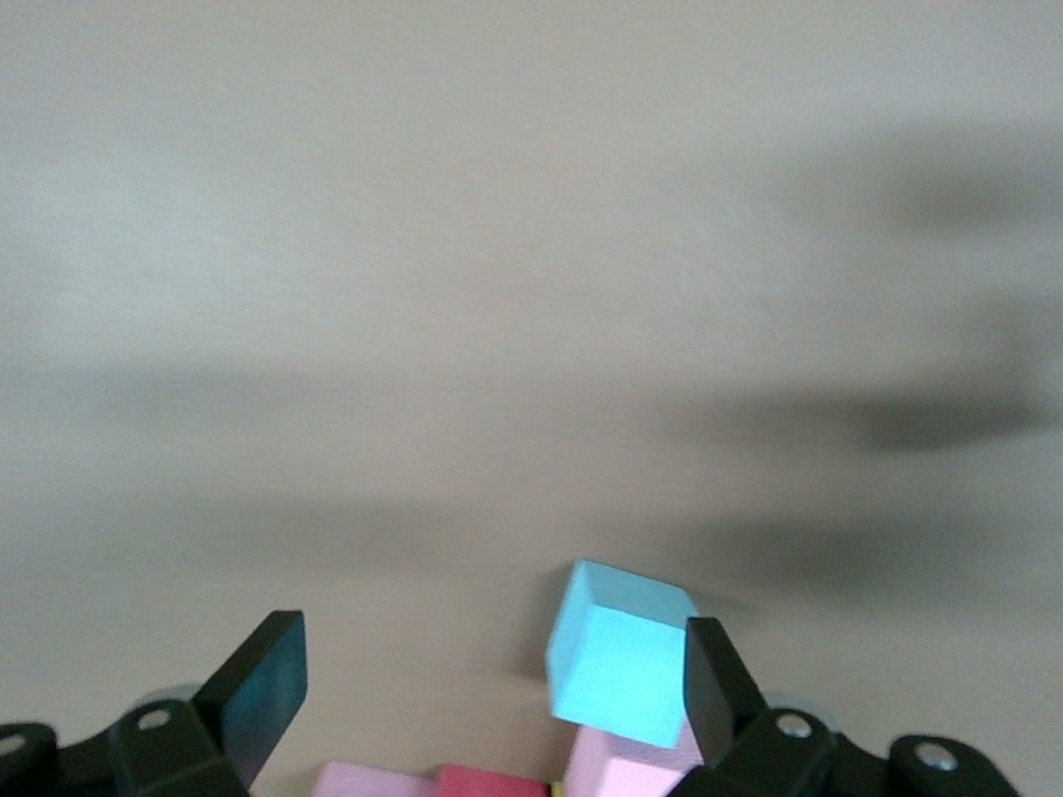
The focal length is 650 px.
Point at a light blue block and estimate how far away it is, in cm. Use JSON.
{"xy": [623, 656], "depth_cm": 28.4}
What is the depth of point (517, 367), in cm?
33.8
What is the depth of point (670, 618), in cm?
29.4
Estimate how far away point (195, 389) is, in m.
0.334
